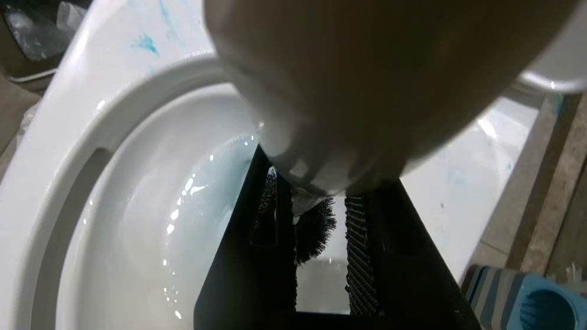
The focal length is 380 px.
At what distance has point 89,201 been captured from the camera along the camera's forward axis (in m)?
0.370

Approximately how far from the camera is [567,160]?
726 mm

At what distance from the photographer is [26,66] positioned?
45.3 centimetres

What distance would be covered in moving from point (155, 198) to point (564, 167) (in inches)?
28.36

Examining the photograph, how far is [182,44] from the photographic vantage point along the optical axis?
0.335 m

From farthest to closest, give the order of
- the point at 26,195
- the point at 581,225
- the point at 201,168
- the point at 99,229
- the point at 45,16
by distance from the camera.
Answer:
the point at 581,225, the point at 45,16, the point at 201,168, the point at 99,229, the point at 26,195

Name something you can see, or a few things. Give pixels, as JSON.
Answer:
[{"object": "bristles", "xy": [314, 230]}]

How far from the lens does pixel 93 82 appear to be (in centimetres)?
32.5

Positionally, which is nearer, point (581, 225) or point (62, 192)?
point (62, 192)

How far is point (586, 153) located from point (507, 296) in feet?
1.111

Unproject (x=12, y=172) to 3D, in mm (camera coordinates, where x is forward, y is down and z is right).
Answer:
(308, 6, -233)

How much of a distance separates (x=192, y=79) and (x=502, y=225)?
66.6 cm

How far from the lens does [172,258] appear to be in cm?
45.5

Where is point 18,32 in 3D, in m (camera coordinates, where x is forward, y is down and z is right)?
(0.475, -0.171, -0.357)

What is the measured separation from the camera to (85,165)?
1.118 ft

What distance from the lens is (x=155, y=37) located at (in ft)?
1.096

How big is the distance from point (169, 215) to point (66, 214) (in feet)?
0.417

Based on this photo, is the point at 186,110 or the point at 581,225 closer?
the point at 186,110
